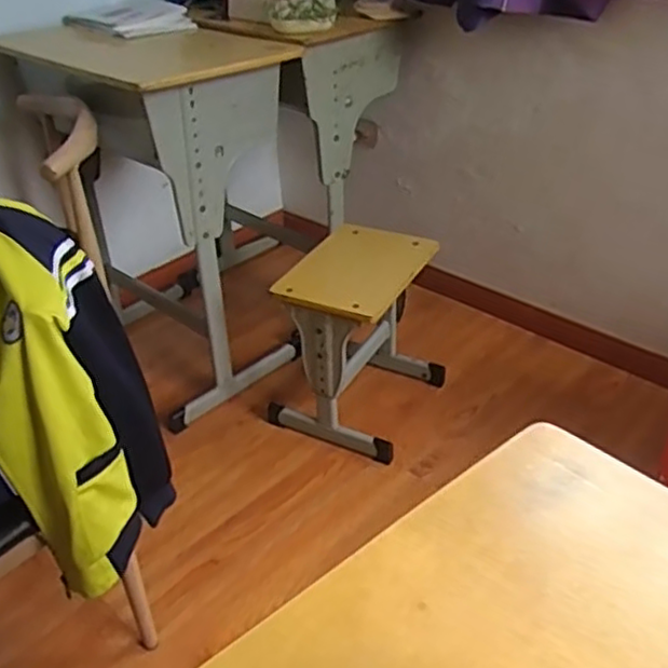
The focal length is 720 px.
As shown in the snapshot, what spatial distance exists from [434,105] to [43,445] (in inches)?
51.59

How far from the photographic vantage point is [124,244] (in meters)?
1.925

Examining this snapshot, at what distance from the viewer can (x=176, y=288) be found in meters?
2.037

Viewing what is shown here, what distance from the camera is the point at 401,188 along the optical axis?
6.465ft

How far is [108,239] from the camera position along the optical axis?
6.082 ft

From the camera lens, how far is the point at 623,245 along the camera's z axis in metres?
1.685

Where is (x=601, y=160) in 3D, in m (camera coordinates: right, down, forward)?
(0.599, -0.389, 1.620)

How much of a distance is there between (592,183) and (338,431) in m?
0.816

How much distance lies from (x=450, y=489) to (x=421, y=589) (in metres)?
0.080

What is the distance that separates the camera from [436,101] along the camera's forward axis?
1772mm

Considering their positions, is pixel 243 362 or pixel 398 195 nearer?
pixel 243 362

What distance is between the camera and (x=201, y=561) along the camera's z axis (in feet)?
4.396

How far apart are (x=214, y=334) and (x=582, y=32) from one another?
99.5 cm

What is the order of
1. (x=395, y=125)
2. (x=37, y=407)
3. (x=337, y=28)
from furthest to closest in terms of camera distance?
(x=395, y=125), (x=337, y=28), (x=37, y=407)

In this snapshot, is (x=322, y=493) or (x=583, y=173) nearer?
(x=322, y=493)

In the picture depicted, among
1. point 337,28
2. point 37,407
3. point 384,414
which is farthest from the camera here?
point 384,414

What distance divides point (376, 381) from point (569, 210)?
61.8cm

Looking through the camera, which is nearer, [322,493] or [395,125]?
[322,493]

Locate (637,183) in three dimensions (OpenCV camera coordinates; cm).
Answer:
(66.7, -33.0, 159.4)

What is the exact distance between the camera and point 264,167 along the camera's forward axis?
7.231 ft

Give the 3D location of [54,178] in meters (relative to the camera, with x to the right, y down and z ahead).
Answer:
(-0.446, -0.248, 1.139)

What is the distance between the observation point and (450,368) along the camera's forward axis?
1784 millimetres

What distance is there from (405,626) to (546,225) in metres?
1.550
